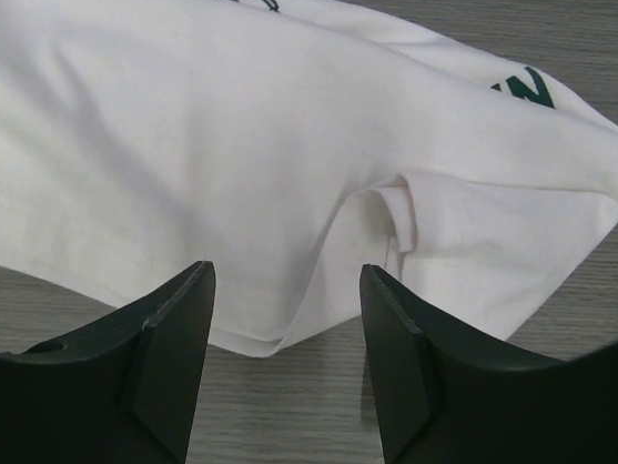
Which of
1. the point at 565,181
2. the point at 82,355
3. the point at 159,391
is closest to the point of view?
the point at 82,355

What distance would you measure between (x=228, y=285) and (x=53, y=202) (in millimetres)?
85

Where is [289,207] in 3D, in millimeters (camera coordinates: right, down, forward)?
(-9, -11, 199)

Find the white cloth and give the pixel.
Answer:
(213,124)

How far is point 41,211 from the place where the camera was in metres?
0.185

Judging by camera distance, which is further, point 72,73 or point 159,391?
point 72,73

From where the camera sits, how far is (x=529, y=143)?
201mm

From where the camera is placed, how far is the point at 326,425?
206 millimetres

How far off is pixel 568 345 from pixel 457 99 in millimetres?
132

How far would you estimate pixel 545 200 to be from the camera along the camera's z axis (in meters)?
0.198

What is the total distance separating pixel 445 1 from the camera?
0.229 meters

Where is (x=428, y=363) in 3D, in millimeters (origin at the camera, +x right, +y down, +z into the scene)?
(21, 23, 78)

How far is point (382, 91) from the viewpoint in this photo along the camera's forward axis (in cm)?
19.5

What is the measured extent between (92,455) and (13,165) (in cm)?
16.3

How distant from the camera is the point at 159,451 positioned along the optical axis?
92mm

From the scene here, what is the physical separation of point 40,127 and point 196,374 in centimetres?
13.3

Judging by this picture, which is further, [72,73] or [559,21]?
[559,21]

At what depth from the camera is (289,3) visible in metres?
0.204
